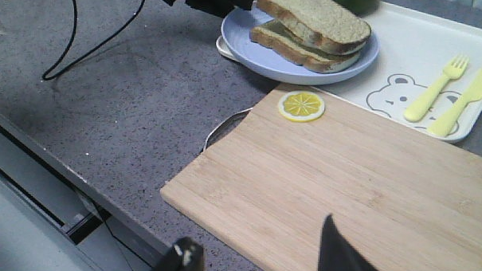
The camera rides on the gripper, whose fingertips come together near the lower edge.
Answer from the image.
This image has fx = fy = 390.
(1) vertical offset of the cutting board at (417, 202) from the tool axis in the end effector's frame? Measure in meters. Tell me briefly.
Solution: You'd move 0.11 m down.
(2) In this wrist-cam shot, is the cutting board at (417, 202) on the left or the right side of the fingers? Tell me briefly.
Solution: I'm going with right.
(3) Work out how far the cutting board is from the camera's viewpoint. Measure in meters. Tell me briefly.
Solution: The camera is 0.39 m from the cutting board.
